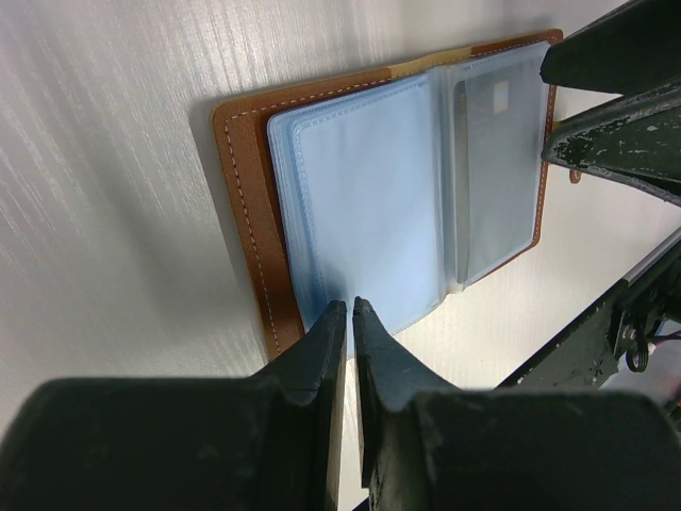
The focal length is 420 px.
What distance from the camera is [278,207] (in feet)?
0.40

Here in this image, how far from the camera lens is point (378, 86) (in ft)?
0.42

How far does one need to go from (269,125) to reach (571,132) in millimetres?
92

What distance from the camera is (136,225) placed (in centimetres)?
10.5

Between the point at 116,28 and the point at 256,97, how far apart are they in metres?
0.03

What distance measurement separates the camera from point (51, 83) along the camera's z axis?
0.09 metres

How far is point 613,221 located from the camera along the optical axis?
0.956 ft

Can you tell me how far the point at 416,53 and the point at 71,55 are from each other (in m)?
0.10

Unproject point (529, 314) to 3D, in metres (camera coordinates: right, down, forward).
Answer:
(0.116, 0.037, 0.262)

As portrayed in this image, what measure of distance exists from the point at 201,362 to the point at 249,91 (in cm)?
8.3

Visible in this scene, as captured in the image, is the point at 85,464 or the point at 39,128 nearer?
the point at 85,464

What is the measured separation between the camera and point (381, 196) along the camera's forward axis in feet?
0.46

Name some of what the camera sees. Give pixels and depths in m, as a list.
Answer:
- card (499, 106): 0.160 m

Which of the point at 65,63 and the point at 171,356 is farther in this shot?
the point at 171,356

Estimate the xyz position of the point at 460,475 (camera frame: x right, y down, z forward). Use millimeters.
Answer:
(8, 16, 30)

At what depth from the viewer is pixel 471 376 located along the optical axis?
0.807 feet

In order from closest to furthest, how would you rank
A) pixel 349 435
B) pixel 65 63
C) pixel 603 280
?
pixel 65 63 < pixel 349 435 < pixel 603 280

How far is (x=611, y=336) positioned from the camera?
1.192 ft
